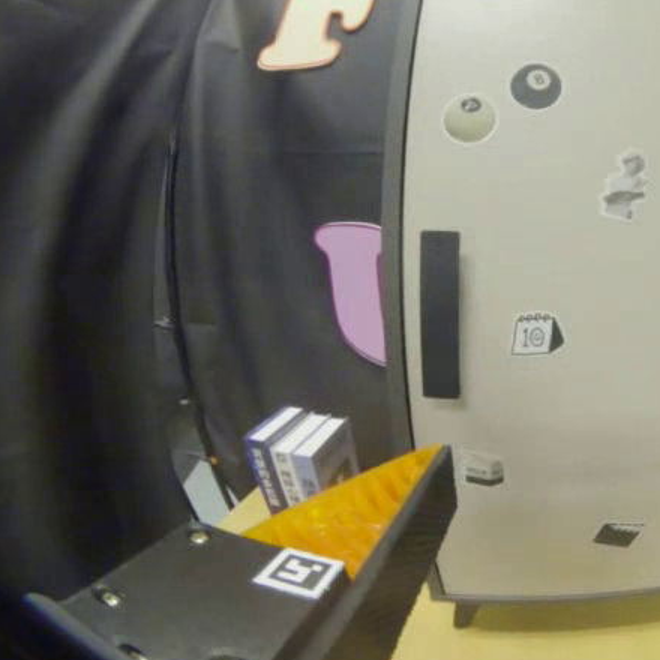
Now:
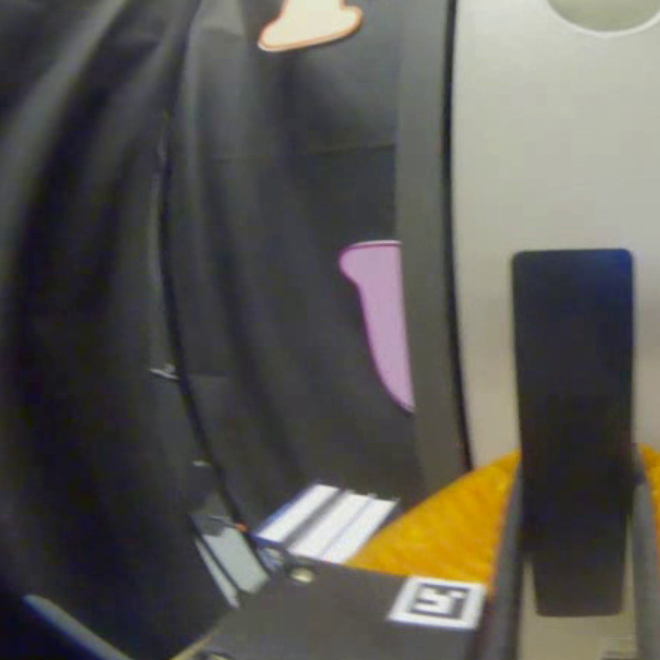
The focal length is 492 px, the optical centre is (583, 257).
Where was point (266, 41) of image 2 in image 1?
[263, 61]
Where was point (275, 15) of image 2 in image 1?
[270, 39]
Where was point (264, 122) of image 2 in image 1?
[258, 124]
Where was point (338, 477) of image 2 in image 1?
[302, 402]
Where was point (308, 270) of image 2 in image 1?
[287, 242]
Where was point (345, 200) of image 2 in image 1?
[321, 191]
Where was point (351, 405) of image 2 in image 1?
[314, 348]
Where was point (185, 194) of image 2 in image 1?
[189, 178]
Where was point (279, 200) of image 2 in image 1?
[268, 188]
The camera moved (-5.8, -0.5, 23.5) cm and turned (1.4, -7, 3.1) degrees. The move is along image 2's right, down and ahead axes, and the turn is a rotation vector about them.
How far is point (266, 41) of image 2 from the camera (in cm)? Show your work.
Match in image 1: (263, 61)
Lens distortion: too large to triangulate
Depth by eye ~ 56.5 cm
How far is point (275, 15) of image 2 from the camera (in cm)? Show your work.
Match in image 1: (270, 39)
Lens distortion: too large to triangulate
Depth by eye ~ 56.2 cm
